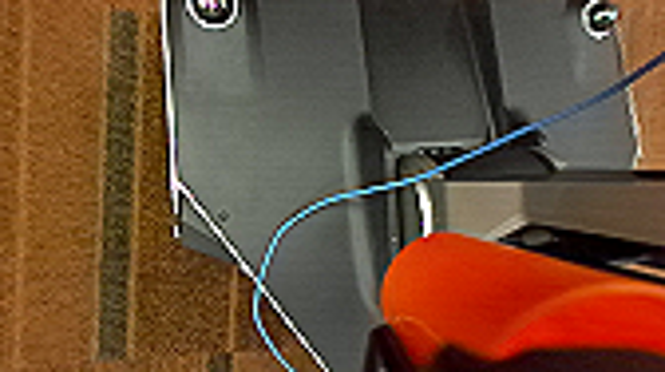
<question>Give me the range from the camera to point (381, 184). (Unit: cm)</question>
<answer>41 centimeters</answer>
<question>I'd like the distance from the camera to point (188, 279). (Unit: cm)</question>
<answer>67 centimeters</answer>
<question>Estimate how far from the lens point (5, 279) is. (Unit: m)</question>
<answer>0.60 meters</answer>
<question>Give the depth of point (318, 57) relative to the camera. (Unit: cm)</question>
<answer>42 centimeters</answer>
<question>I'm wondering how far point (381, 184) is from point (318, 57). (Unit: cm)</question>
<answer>17 centimeters</answer>
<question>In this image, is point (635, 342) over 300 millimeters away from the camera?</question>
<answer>nope</answer>
